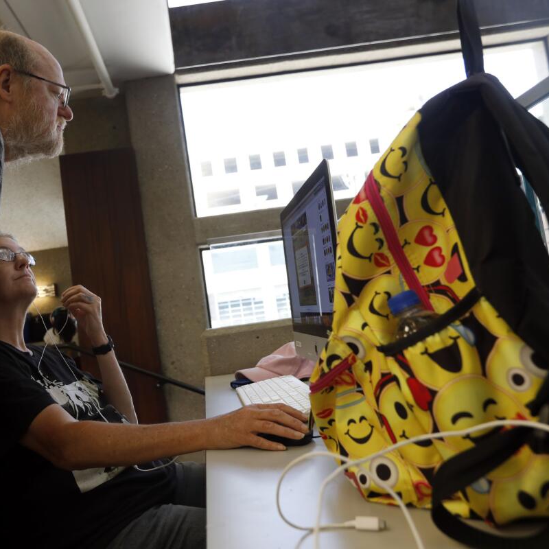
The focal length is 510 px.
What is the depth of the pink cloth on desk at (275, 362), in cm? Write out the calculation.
Opposite edges: (236, 372), (314, 366)
Physical span ≈ 27.8 cm
Span in pixels = √((314 - 236)² + (372 - 366)²) = 78 px
Distance = focal length × physical span / span in pixels = 510 × 27.8 / 78 = 181.8 cm
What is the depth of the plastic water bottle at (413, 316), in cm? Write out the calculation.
Opposite edges: (396, 335), (438, 315)
Physical span ≈ 5.6 cm
Span in pixels = √((438 - 396)² + (335 - 315)²) = 47 px
Distance = focal length × physical span / span in pixels = 510 × 5.6 / 47 = 60.8 cm
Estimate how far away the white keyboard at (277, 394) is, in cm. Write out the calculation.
Opposite edges: (235, 388), (309, 398)
Physical span ≈ 20.0 cm
Span in pixels = √((309 - 235)² + (398 - 388)²) = 75 px
Distance = focal length × physical span / span in pixels = 510 × 20.0 / 75 = 136.0 cm
